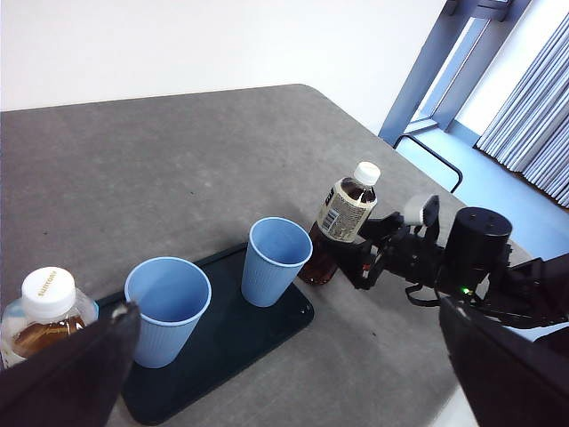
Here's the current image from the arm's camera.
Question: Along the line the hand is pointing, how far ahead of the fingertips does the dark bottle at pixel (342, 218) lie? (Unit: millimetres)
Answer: 400 millimetres

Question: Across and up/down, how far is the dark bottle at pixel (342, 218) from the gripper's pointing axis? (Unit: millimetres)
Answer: Right by 68 millimetres / down by 124 millimetres

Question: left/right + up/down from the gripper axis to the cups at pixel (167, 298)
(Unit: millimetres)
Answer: Left by 141 millimetres / down by 178 millimetres

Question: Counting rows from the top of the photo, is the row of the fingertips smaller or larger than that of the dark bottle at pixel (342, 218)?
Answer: Larger

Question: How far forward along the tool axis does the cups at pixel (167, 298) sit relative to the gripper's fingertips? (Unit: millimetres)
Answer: 290 millimetres

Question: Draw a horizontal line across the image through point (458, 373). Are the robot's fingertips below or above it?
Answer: Above

